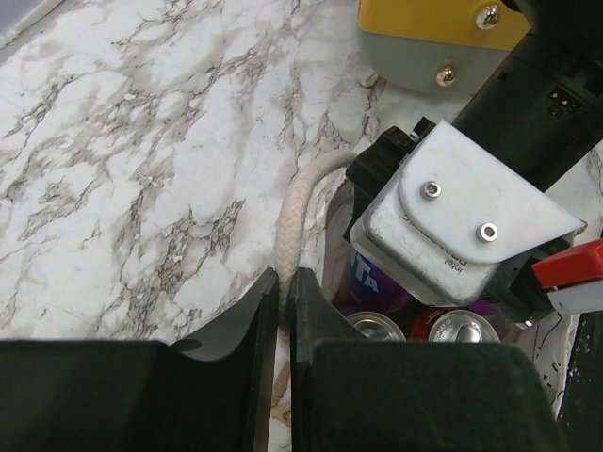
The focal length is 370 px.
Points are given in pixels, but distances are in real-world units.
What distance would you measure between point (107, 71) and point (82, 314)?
0.28m

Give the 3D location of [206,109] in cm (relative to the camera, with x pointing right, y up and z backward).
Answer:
(-11.4, 14.1, -42.9)

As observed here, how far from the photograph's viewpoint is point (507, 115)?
15.9cm

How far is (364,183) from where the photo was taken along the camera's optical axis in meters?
0.17

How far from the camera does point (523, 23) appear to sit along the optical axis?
34.8 cm

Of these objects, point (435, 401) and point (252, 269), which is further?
point (252, 269)

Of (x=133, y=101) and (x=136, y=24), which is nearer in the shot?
(x=133, y=101)

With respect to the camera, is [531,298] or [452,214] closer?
[452,214]

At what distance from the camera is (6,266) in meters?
0.35

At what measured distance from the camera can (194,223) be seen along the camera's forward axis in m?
0.38

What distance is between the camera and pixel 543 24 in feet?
0.46

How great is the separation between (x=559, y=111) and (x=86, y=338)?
387mm

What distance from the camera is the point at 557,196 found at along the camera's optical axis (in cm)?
44.4

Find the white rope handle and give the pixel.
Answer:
(296, 207)

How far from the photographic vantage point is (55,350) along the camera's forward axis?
0.03 m

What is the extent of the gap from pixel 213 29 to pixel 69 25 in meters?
0.17

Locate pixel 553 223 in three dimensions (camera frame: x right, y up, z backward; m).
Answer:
(0.079, 0.002, -0.116)

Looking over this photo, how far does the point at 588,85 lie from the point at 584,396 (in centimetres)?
35.5
